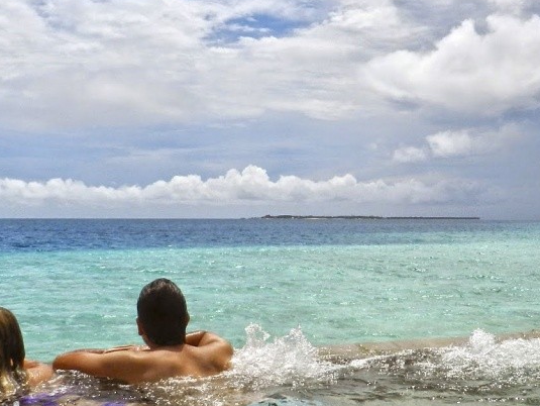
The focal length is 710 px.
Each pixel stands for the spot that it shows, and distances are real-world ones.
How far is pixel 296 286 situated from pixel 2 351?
17288mm

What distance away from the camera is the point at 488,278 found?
81.6 ft

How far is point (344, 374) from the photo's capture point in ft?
21.9

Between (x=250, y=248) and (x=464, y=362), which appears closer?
(x=464, y=362)

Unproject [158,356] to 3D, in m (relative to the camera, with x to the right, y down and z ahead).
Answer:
(-0.93, 1.31, 6.39)

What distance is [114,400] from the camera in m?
5.78

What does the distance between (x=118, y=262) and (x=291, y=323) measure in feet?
75.3

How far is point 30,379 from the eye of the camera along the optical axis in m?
6.22

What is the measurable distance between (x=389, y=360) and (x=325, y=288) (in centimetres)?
1526

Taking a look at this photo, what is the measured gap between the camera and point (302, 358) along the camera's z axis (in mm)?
7082

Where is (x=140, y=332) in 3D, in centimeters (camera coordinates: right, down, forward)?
(-114, 116, 669)

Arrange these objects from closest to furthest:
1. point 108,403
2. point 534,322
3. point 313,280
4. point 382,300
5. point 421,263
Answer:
1. point 108,403
2. point 534,322
3. point 382,300
4. point 313,280
5. point 421,263

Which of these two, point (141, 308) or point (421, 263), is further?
point (421, 263)

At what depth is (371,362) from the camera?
7.08 m

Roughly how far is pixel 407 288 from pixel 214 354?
15.9 m

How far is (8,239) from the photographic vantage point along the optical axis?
64888 millimetres

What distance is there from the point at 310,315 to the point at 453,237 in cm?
5921

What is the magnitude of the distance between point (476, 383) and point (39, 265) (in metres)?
29.9

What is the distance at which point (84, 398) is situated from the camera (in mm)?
5812

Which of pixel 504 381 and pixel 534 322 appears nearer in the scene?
pixel 504 381

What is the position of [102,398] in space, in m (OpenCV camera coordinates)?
(-1.28, 1.51, 5.84)

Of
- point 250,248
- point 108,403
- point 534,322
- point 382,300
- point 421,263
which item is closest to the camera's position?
point 108,403

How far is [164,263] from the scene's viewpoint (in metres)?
35.1
